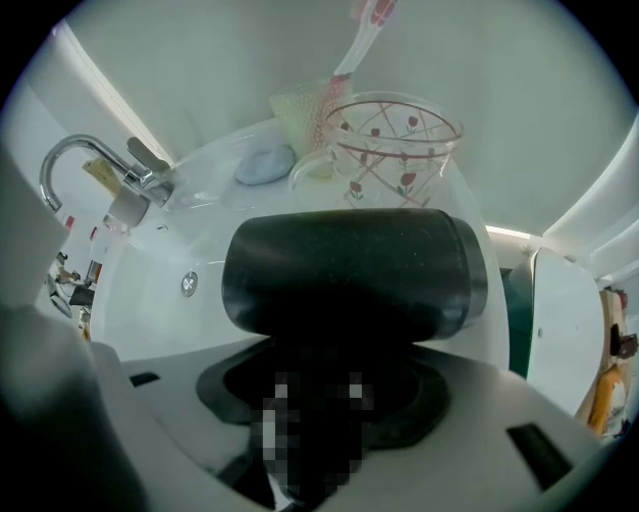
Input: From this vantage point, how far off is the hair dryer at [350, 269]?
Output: 61 mm
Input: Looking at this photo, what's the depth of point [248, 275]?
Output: 66 mm
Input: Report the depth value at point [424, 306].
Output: 57 mm
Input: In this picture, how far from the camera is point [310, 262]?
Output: 62 mm
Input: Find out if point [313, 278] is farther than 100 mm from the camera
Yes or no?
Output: No
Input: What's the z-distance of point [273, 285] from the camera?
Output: 63 mm
